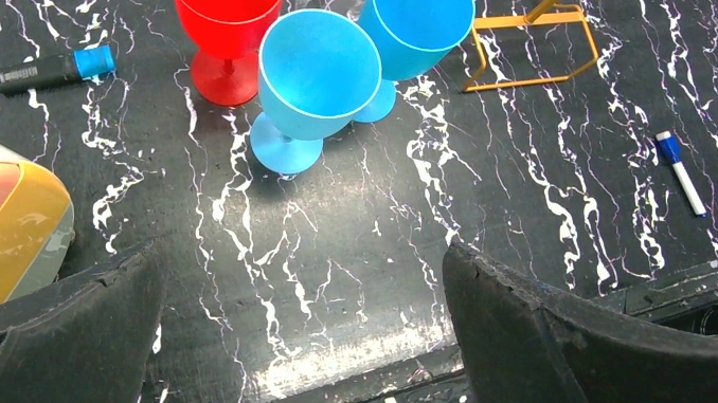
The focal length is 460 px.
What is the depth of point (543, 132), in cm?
53.4
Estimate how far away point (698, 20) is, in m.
0.619
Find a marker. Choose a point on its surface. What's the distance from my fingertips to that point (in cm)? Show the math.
Where the fingertips would meet: at (304, 248), depth: about 14.9 cm
Marker: at (670, 147), depth: about 55.1 cm
Forward = object depth - fingertip depth = 55.1 - 14.9 = 40.2 cm
Right of the fingertips: about 44.1 cm
Down from the fingertips: about -7.4 cm
Distance = sqrt(forward^2 + right^2 + down^2) = sqrt(40.2^2 + 44.1^2 + (-7.4)^2) = 60.1 cm
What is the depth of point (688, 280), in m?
0.532
